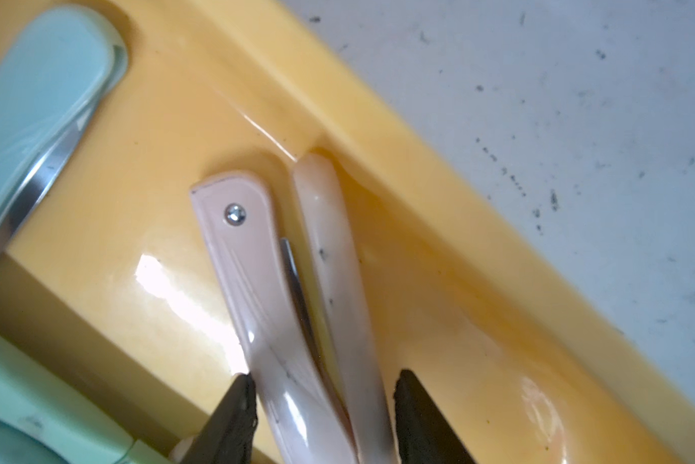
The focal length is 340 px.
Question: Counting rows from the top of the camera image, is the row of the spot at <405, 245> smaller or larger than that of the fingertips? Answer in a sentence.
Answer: The row number is smaller for the spot at <405, 245>.

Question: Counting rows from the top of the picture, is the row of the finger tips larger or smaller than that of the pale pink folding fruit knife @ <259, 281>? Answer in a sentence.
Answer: The row number is larger for the finger tips.

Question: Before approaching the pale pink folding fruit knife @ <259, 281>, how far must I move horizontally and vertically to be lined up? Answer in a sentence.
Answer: I'd say 0.7 in left and 1.1 in up.

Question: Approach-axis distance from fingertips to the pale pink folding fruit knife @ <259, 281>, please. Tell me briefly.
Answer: Estimated 0.4 in.

